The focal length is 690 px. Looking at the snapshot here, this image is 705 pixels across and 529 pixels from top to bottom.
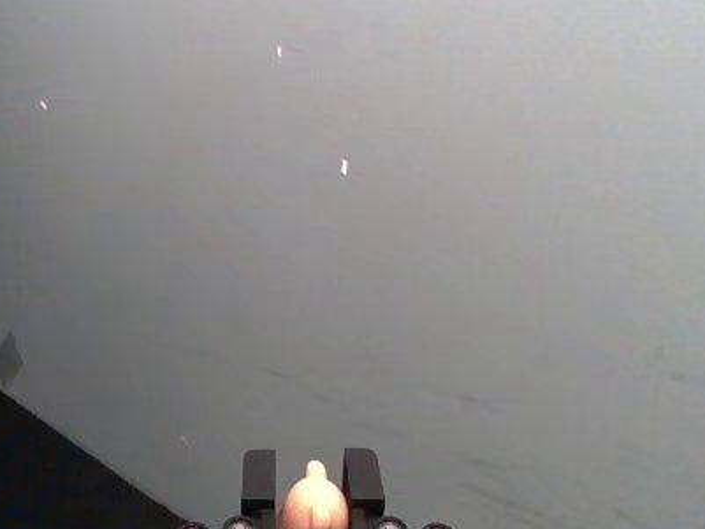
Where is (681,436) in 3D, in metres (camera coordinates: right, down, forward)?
(0.182, 0.096, 0.406)

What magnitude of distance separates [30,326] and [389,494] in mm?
503

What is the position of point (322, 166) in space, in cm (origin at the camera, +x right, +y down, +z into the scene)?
(-2.4, -7.6, 53.3)

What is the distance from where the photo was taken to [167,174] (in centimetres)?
63.3

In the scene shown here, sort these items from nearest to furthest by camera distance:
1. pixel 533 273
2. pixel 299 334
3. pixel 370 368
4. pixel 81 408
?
pixel 533 273 → pixel 370 368 → pixel 299 334 → pixel 81 408

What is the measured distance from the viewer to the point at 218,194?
0.597 meters

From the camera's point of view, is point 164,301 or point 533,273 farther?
point 164,301

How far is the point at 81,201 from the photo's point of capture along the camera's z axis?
716mm

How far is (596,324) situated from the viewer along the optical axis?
1.401 feet

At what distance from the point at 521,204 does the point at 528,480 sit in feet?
0.580

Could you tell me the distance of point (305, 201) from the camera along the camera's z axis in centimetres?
54.4

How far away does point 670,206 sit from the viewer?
0.399 meters

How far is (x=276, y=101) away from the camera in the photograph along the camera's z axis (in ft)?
1.813

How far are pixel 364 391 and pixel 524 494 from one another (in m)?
0.132

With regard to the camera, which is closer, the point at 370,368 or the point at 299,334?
the point at 370,368

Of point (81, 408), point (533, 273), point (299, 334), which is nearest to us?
point (533, 273)

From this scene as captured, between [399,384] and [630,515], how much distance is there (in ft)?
0.540

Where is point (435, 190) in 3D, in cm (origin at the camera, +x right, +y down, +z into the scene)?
(5.5, -5.0, 48.0)

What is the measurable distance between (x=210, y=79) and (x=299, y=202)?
0.147 m

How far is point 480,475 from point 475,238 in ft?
0.524

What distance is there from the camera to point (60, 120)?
727mm

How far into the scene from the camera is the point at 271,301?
1.880 ft

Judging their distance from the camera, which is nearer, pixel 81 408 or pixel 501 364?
pixel 501 364
